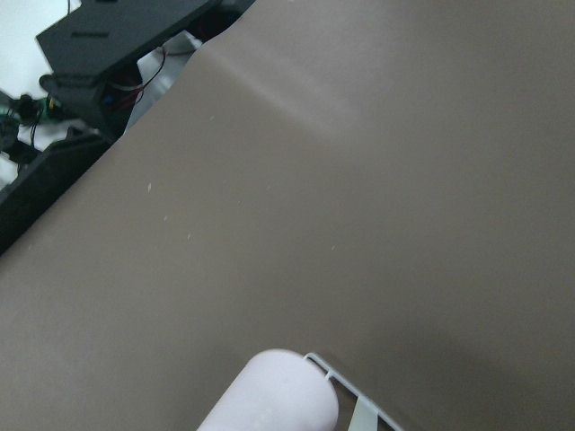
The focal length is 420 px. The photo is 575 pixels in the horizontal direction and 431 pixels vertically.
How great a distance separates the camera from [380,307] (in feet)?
1.241

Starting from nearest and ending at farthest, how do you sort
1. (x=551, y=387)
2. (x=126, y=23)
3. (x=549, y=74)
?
(x=551, y=387) → (x=549, y=74) → (x=126, y=23)

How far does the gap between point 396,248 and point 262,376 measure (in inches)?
7.12

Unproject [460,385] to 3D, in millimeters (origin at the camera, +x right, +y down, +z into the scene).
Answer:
(144, 141, 350)

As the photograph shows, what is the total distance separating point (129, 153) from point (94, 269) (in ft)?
0.446

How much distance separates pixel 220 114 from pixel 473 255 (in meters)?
0.295

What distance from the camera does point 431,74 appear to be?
16.40 inches

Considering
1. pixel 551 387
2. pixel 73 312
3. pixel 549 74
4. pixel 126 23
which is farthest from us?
pixel 126 23

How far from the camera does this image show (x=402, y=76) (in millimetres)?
423

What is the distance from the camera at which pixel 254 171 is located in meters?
0.437

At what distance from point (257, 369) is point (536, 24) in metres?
0.409

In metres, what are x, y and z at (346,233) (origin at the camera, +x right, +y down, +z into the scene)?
(0.056, 0.015, 0.400)

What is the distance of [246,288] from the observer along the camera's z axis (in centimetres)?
41.1

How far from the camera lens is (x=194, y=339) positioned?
1.350 ft

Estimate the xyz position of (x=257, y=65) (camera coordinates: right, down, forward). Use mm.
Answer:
(-34, -169, 465)

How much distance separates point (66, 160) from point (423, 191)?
0.384m

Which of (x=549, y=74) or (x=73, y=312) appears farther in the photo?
(x=73, y=312)

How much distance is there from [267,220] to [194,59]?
215 millimetres

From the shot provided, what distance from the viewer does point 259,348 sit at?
1.293ft

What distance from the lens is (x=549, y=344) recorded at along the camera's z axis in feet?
1.119

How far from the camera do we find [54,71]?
481 millimetres

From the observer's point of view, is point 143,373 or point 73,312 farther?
point 73,312

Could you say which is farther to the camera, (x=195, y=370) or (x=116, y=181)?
(x=116, y=181)
